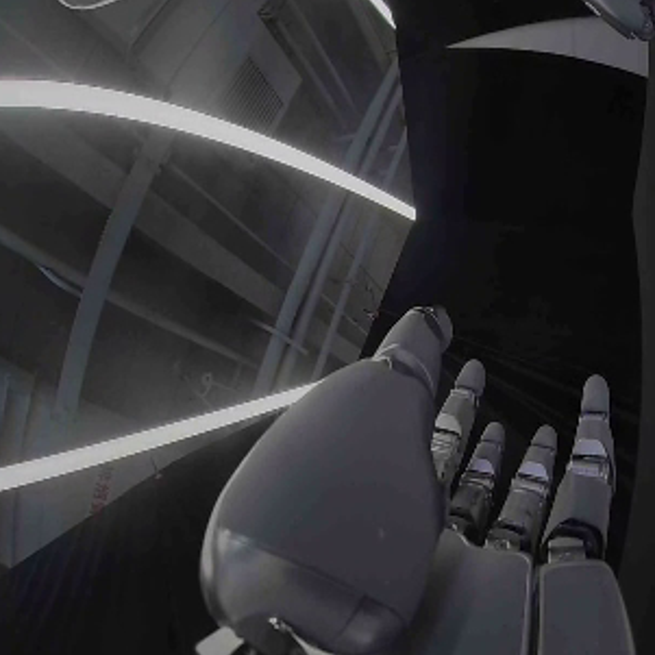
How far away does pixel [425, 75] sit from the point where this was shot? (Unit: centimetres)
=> Looks like 118.1 centimetres.
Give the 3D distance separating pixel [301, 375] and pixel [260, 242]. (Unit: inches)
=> I get 46.2 inches.
